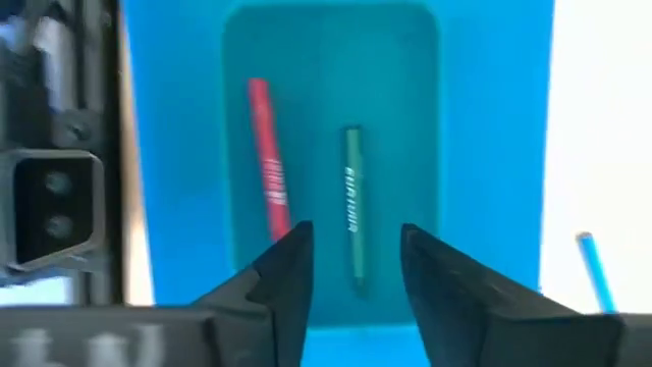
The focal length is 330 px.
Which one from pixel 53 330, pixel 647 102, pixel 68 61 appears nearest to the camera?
pixel 53 330

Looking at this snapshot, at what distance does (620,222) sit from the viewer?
18.6cm

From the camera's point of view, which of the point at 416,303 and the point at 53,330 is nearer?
the point at 53,330

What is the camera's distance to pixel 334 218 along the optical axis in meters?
0.172

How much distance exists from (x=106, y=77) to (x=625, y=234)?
0.292 metres

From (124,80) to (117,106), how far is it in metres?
0.014

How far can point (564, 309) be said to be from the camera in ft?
0.189

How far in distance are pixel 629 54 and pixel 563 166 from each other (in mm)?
68

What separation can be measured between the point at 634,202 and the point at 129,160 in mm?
279

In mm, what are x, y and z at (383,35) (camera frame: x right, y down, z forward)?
(29, -73, 163)

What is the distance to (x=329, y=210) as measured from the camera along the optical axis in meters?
0.171

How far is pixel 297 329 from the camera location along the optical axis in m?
0.078

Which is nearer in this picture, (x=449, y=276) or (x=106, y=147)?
(x=449, y=276)

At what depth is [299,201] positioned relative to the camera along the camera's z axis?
170mm

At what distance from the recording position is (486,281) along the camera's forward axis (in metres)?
0.067

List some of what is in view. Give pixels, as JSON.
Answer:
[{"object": "green pen", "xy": [350, 199]}, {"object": "red pen", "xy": [267, 158]}]

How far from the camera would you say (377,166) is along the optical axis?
0.556 feet

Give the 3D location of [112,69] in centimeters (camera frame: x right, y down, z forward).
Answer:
(-10.4, -5.5, 16.0)
